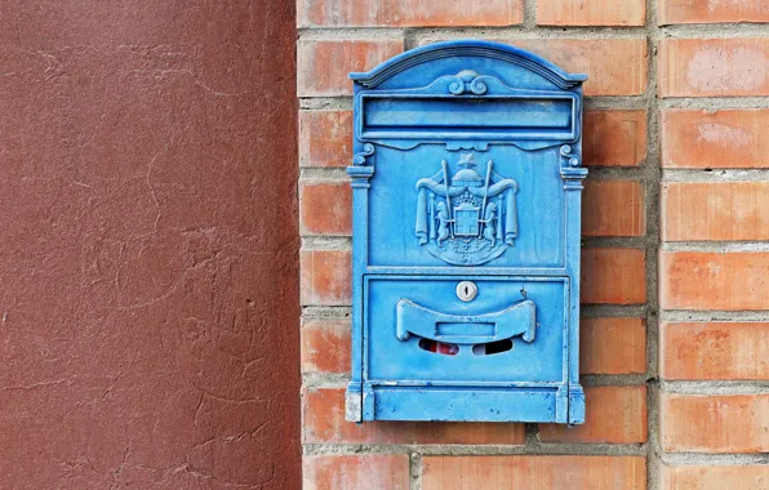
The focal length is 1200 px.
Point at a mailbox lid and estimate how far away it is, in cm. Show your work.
Location: (465, 330)
Edge pixels: (364, 328), (565, 330)
Apparent span = sqrt((565 - 364)**2 + (330 - 328)**2) = 201 px
Physical span ~ 21.6 cm
Depth = focal length * physical span / apparent span = 1200 * 21.6 / 201 = 129.0 cm
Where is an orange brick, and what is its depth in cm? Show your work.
Location: (392, 432)
Edge pixels: (305, 417), (521, 440)
Apparent span = sqrt((521 - 305)**2 + (440 - 417)**2) = 217 px
Physical span ~ 24.7 cm
Depth = focal length * physical span / apparent span = 1200 * 24.7 / 217 = 136.6 cm
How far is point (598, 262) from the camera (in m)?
1.342
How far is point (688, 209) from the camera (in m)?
1.316
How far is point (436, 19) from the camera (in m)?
1.333
